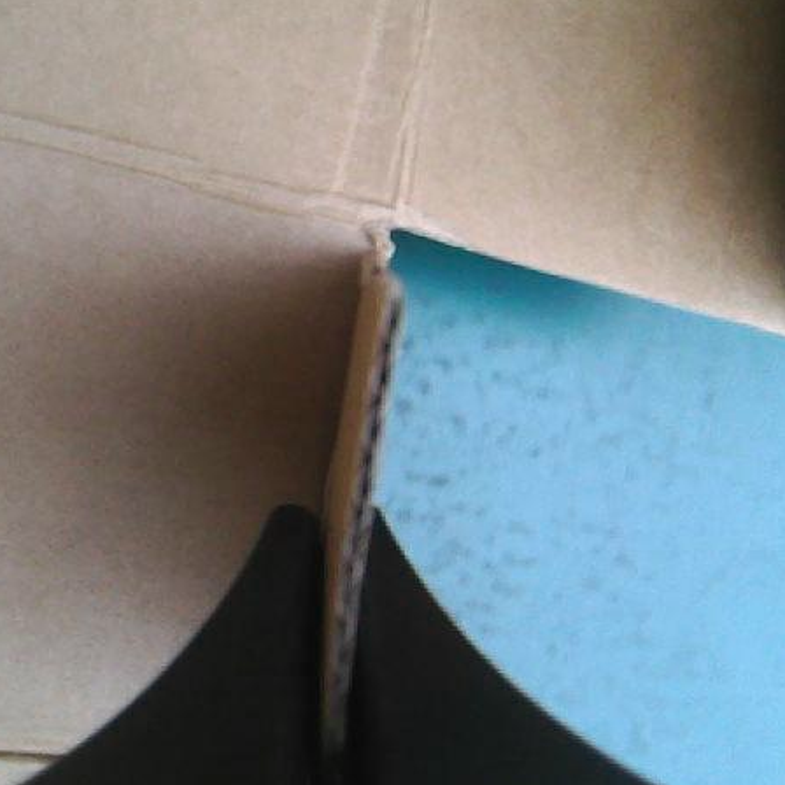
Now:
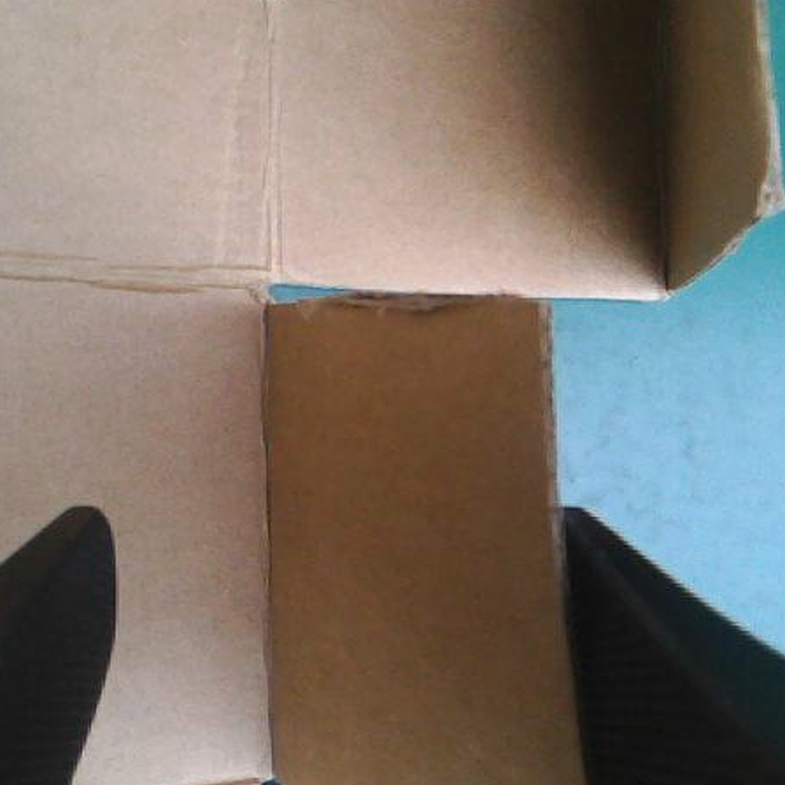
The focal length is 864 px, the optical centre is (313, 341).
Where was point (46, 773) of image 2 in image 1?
on the gripper
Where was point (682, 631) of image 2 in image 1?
on the gripper
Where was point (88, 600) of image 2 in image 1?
on the gripper
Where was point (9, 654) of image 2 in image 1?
on the gripper
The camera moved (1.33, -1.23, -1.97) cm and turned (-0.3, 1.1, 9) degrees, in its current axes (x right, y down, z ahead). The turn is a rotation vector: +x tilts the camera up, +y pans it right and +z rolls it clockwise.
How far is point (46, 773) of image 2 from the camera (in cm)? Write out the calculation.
In image 1: it moves with the camera, so can't triangulate
Depth: about 9.6 cm
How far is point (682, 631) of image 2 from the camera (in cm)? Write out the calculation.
In image 1: it moves with the camera, so can't triangulate
Depth: about 8.6 cm
